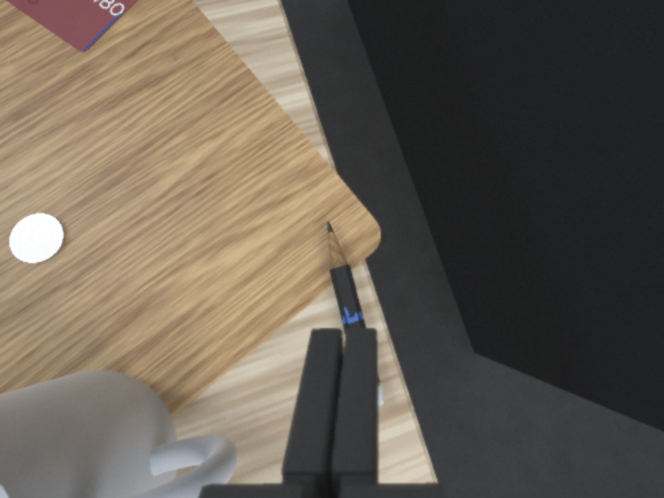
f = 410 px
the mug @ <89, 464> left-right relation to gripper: left
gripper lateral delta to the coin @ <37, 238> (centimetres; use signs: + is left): 15
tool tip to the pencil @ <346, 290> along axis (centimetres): 8
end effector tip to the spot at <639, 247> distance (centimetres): 40
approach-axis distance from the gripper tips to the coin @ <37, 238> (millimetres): 85
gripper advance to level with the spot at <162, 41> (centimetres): 16
